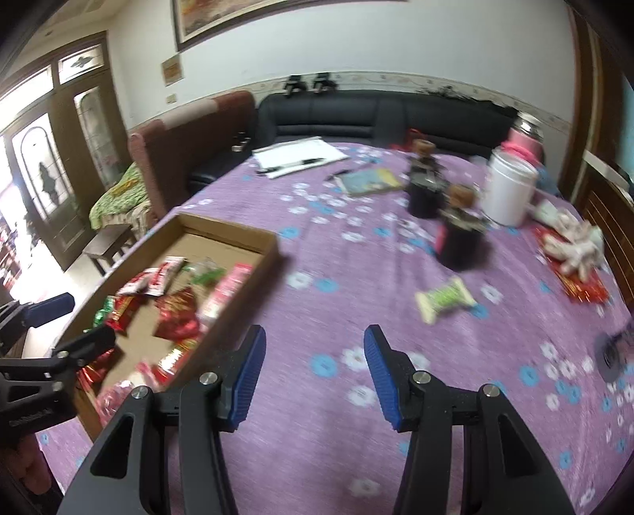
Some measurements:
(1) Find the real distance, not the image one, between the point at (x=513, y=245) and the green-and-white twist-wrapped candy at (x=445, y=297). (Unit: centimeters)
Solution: about 19 centimeters
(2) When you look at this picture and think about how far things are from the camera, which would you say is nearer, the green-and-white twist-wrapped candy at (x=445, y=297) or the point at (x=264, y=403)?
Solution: the point at (x=264, y=403)
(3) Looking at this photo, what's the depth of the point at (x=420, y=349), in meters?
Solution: about 0.20 meters
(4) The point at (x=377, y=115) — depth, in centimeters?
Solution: about 112 centimeters
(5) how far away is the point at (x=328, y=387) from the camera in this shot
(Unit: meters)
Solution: about 0.18 meters
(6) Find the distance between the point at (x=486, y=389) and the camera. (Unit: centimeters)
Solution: about 6 centimeters
